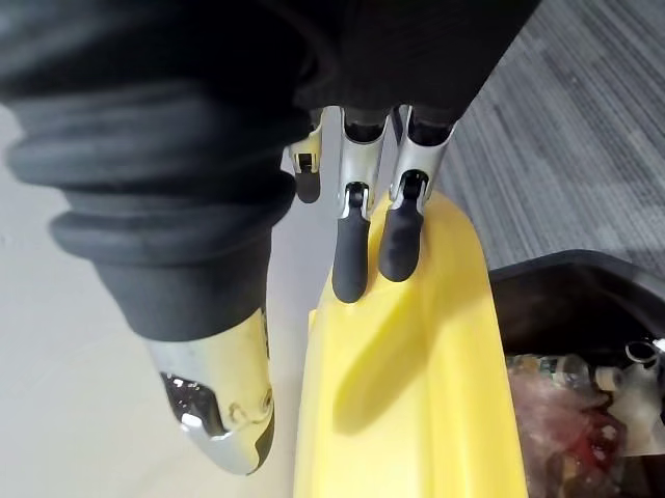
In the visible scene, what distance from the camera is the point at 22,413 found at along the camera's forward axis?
0.230 metres

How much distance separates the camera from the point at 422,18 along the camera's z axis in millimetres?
51

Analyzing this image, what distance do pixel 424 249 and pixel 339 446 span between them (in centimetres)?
7.8

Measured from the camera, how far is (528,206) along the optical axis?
27.15 inches

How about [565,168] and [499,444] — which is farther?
[565,168]

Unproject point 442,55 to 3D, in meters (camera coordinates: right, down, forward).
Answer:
(0.023, -0.040, 0.060)

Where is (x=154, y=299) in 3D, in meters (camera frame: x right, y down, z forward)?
(-0.028, 0.006, 0.051)

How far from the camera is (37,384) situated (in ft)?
0.798

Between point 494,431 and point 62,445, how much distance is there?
1.005 ft

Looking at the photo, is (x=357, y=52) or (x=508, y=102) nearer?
(x=357, y=52)

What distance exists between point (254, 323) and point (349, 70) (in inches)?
2.09

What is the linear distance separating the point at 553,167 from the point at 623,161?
0.117m

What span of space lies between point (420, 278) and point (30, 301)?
320 mm

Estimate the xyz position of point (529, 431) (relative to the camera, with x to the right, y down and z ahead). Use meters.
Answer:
(0.246, 0.203, 0.374)

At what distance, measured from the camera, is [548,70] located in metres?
0.748

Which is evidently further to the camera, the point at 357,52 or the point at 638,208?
the point at 638,208

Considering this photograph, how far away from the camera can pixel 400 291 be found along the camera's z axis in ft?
0.356

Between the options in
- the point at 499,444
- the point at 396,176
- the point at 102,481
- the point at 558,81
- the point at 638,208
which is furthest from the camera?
the point at 558,81

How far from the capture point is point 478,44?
0.059 metres

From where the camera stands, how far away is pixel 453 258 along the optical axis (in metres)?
0.109

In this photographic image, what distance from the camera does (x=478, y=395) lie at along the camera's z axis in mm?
84

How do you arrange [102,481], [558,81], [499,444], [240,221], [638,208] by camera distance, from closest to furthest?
[240,221] → [499,444] → [102,481] → [638,208] → [558,81]

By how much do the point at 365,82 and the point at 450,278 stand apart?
0.066m
